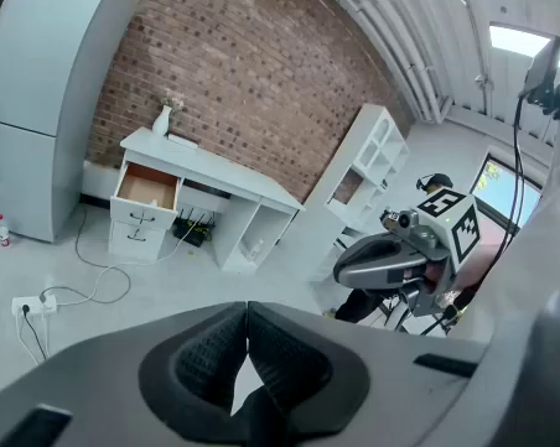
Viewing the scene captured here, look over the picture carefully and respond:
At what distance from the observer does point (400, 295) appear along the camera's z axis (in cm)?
25.1

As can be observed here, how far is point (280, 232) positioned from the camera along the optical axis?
1.598 m

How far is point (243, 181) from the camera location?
4.221 feet

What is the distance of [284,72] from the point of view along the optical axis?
4.567 ft

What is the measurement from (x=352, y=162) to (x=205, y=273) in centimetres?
188.3

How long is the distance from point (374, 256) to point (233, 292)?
1.402 m

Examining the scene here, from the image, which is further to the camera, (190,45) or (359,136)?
(359,136)

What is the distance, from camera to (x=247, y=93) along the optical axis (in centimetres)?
136.3

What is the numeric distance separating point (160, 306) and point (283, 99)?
195.6cm

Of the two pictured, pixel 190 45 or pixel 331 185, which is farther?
pixel 331 185

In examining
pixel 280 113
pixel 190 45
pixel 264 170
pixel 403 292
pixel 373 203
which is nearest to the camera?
pixel 403 292

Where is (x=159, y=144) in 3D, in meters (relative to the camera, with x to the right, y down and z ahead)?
(-0.744, -0.495, 0.950)

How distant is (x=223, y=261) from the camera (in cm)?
156.3

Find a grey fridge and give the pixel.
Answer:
(50,83)

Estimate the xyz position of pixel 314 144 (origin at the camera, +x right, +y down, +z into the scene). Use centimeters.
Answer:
(40.4, -89.5, 202.1)

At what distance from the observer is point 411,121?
2732 mm

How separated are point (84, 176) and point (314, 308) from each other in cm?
248.3

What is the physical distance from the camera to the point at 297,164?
208.0cm
